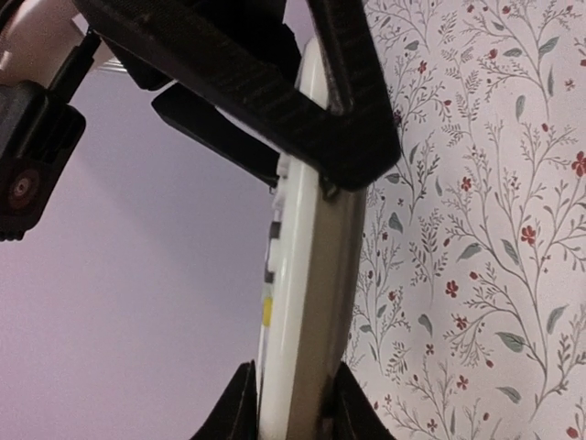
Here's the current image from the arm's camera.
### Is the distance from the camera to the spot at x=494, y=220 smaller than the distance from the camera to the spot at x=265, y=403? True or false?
False

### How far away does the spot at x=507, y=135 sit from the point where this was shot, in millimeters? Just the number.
234

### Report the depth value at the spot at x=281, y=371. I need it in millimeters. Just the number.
62

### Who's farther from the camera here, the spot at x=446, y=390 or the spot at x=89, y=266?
spot at x=89, y=266

